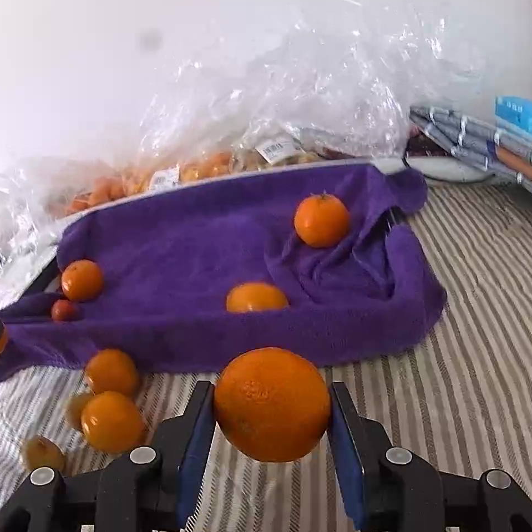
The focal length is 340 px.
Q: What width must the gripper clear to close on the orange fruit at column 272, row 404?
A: 1.4 in
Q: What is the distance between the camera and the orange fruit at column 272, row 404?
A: 3.9 in
